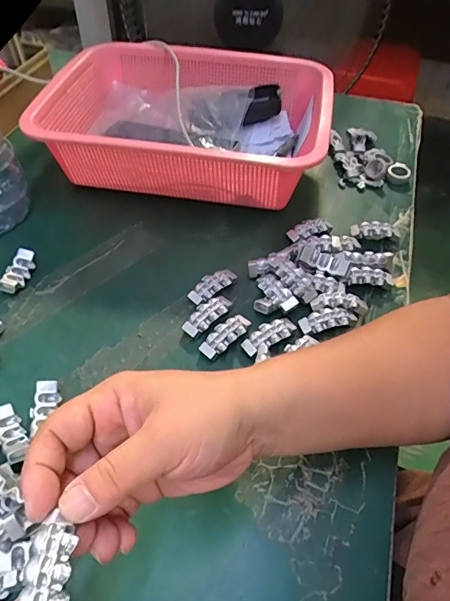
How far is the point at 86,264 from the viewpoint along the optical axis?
1.394 ft

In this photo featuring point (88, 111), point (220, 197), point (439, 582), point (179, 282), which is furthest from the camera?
point (88, 111)

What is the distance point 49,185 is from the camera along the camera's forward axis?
0.501 metres

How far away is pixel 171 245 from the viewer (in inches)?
17.48

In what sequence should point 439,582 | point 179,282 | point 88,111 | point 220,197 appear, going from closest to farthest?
1. point 439,582
2. point 179,282
3. point 220,197
4. point 88,111

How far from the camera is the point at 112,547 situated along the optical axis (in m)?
0.211

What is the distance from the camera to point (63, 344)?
0.367 meters

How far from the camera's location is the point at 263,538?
27.9cm

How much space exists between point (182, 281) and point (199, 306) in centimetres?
4.1

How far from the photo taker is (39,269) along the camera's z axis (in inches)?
16.43

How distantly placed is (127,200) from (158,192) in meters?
0.036

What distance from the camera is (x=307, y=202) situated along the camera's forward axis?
49.3 centimetres

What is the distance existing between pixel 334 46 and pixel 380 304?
0.587 m

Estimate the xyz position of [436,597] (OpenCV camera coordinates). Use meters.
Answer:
(0.095, 0.133, 0.200)

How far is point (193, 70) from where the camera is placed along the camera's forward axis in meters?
0.561

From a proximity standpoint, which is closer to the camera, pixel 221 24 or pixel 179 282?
pixel 179 282

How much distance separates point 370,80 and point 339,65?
56.2cm

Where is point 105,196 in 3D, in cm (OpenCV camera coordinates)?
(-13.2, -11.5, 49.2)

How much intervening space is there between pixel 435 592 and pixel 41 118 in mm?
491

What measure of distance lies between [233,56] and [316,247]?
27.6 centimetres

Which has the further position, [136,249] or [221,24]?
[221,24]

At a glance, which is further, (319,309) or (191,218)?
(191,218)

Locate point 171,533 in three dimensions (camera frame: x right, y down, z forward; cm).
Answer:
(-3.3, 14.5, 27.8)
